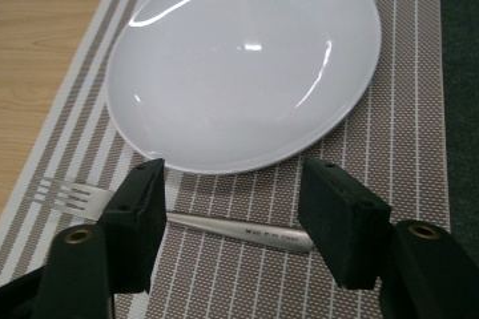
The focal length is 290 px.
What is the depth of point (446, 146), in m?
0.16
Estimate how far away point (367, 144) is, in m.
0.17
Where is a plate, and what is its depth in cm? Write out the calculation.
Pixel: (241, 80)
Endpoints: (107, 87), (366, 87)
Apparent span = 366 - 107 = 259 px
Real span ~ 18.5 cm
Depth = focal length * real span / apparent span = 290 * 18.5 / 259 = 20.7 cm
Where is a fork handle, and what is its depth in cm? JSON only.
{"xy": [241, 231], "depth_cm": 17.4}
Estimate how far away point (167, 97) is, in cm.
22.9
